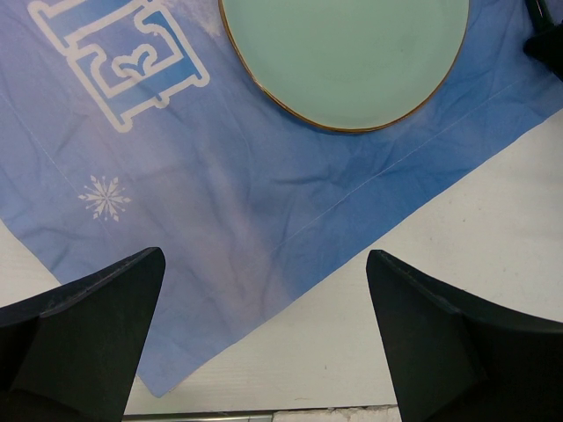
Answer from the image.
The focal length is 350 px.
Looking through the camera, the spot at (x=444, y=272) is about 13.1 inches away.
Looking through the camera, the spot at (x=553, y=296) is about 14.6 inches away.
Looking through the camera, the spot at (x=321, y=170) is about 11.1 inches away.
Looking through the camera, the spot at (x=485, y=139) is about 12.5 inches away.
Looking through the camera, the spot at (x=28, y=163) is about 9.2 inches away.
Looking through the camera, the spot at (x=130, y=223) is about 10.0 inches away.
